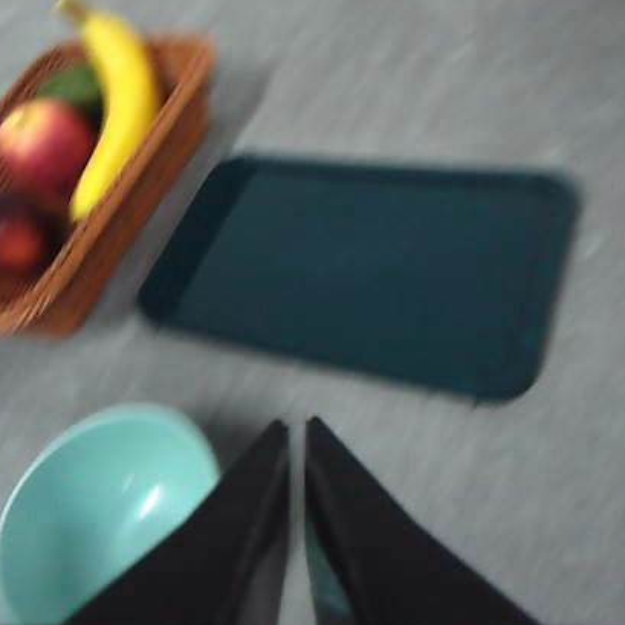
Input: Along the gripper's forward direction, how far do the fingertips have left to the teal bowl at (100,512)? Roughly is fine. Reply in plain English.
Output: Along the tool axis, the teal bowl at (100,512) sits beyond the tool tip by 20 centimetres.
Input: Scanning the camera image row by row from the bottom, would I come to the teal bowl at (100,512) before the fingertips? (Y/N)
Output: Y.
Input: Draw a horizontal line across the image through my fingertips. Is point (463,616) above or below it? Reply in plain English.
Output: In the image, point (463,616) is below the fingertips.
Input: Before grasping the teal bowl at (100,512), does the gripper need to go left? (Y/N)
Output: Y
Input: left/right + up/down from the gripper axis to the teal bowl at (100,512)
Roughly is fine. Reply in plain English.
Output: The alignment correction needed for the teal bowl at (100,512) in the gripper's own frame is 11 centimetres to the left and 18 centimetres down.
